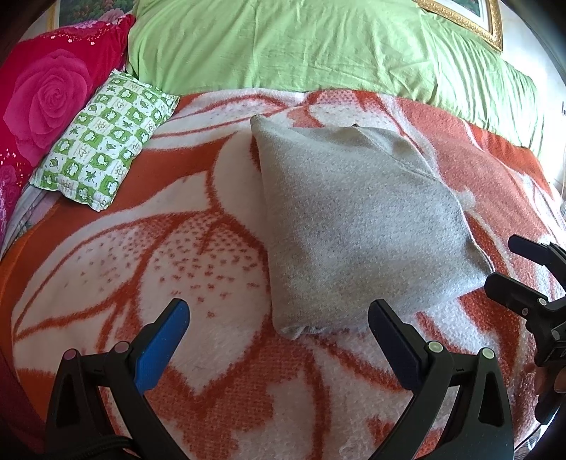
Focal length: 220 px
How far is the green-and-white checked small pillow at pixel 102,137 from me, looking through this camera in centimeters?
about 31 centimeters

If you measured from the camera, would the folded grey knitted garment at pixel 354,226 or the spot at pixel 182,61 be closer?
the folded grey knitted garment at pixel 354,226

How far away does the spot at pixel 147,253 sit from the point where this was shot in centimeters?
about 24 centimeters

Where along the depth axis is the spot at pixel 365,236, counting from the camera in centimeters?
about 18 centimeters

Would you say the spot at pixel 392,162 or the spot at pixel 353,357 is farther from the camera?
the spot at pixel 392,162

Need depth of the spot at pixel 302,345 from the camera. I need it in centimeters.
about 17 centimeters

